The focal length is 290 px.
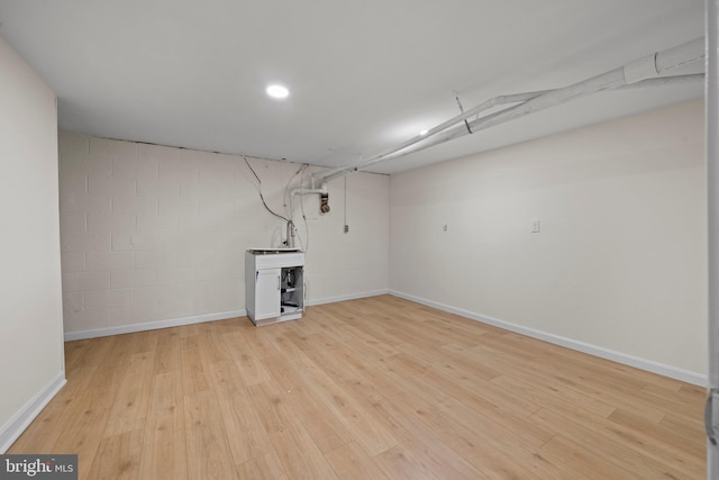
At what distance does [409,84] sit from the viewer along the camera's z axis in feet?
6.84

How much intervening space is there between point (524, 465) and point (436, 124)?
2.68 metres

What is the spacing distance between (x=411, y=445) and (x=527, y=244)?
2.64 meters

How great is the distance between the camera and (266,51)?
171 centimetres

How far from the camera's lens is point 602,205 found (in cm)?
277

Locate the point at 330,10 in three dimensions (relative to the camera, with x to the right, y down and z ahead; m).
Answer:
(-0.14, -1.12, 1.40)

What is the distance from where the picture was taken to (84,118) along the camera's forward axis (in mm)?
2699

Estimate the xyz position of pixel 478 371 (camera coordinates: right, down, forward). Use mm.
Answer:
(1035, 1148, 2508)

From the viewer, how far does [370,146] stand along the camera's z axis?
3.59 metres

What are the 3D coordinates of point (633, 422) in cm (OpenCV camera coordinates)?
(177, 118, 186)

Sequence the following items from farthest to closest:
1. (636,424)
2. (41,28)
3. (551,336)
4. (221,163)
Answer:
(221,163), (551,336), (636,424), (41,28)

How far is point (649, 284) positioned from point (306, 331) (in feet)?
11.2

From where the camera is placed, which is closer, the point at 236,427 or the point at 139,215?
the point at 236,427

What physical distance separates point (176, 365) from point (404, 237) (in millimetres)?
3728

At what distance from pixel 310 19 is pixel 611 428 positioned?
9.71 ft

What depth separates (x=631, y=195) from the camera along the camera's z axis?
260 centimetres

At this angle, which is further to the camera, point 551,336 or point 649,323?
point 551,336

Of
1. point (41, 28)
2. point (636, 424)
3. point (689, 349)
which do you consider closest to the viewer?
point (41, 28)

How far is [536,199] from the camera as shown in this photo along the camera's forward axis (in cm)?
326

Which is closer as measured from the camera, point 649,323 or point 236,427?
point 236,427

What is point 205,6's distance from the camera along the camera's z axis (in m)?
1.38

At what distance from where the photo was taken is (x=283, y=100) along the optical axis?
233 centimetres

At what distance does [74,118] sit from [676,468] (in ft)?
16.6
